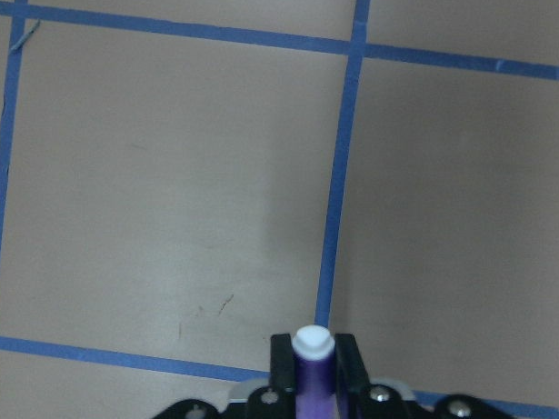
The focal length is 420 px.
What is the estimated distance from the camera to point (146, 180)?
0.997 ft

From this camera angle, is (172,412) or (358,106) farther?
(358,106)

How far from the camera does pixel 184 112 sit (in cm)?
30.2

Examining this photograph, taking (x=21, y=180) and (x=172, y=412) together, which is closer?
(x=172, y=412)

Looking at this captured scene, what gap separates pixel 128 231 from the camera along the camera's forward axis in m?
0.305

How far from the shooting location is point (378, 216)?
0.302 metres

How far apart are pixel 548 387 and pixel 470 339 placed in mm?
67

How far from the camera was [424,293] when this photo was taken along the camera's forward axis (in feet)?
0.995

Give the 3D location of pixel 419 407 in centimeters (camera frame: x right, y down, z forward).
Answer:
(3.6, 5.1, 10.8)

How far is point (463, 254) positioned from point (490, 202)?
0.136 feet

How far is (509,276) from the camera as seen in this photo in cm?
30.2

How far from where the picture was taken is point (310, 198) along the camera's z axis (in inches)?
11.91

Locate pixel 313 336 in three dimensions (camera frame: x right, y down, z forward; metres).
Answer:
(0.012, 0.045, 0.148)

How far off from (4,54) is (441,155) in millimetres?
322

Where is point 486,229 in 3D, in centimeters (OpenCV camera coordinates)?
(14.8, 1.4, 30.1)

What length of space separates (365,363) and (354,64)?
0.214m

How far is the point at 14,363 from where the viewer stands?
0.310 m

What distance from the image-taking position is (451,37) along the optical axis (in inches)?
11.68

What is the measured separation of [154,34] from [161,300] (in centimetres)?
19.1

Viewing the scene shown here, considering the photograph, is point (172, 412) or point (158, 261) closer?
point (172, 412)

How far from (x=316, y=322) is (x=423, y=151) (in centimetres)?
14.4
